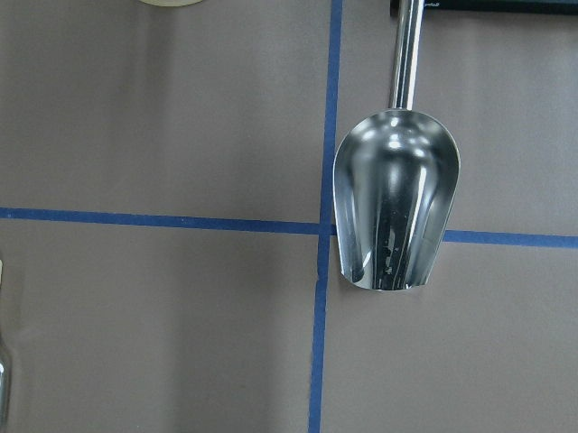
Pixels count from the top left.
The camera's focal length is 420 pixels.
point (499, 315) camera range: 352 mm.
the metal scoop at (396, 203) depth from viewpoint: 336 mm.
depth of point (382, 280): 345 mm.
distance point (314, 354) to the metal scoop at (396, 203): 146 mm.
